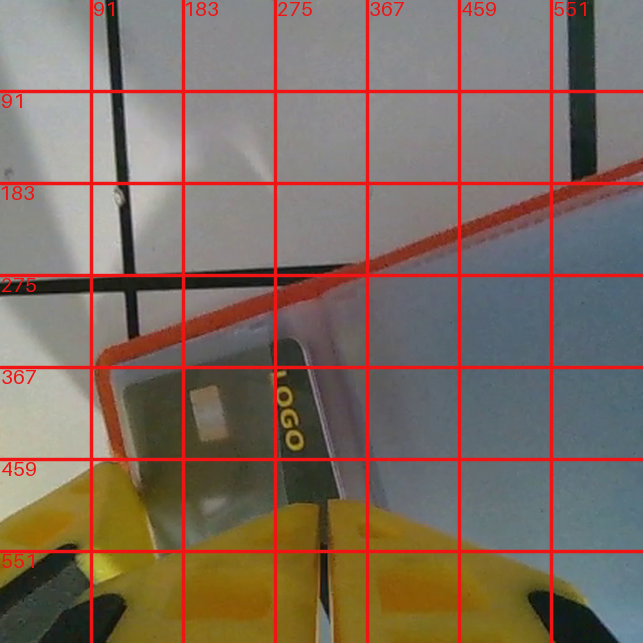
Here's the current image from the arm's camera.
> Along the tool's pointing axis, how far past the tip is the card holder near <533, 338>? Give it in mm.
16 millimeters.
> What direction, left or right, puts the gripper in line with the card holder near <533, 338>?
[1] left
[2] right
[2]
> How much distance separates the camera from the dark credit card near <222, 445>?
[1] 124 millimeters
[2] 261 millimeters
[1]
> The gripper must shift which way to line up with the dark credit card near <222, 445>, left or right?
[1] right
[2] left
[2]
